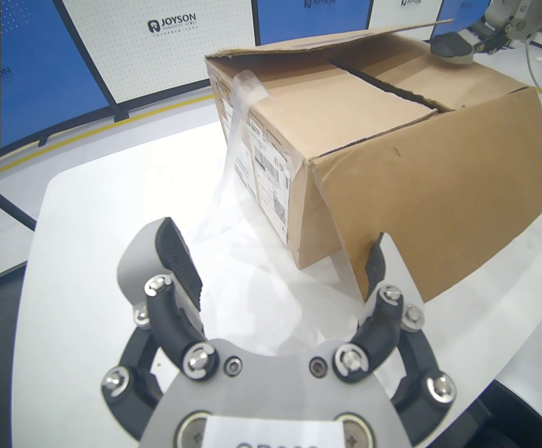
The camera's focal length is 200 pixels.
* **range delta the surface at 218,37 minus the surface at 60,273:** 161.6 cm.
* **range delta the surface at 238,253 minus the surface at 349,169:** 15.0 cm.
* **range delta the surface at 175,13 minus the surface at 266,96:** 140.8 cm.
* **the surface at 169,200 depth from viewpoint:** 32.7 cm.
* **Distance (the surface at 238,253, the surface at 60,273):** 24.8 cm.
* **real distance the surface at 349,169 to the surface at 266,96:** 11.0 cm.
* **distance between the surface at 169,200 and the surface at 175,13:** 226.6 cm.
